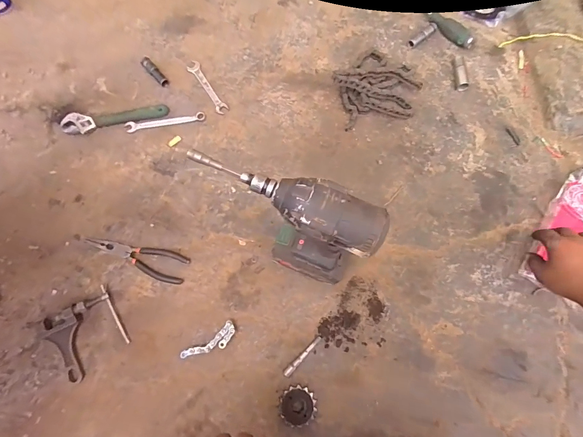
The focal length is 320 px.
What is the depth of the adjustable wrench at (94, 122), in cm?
63.3
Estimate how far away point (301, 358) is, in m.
0.52
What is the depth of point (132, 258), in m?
0.55
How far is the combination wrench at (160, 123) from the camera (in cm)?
64.0
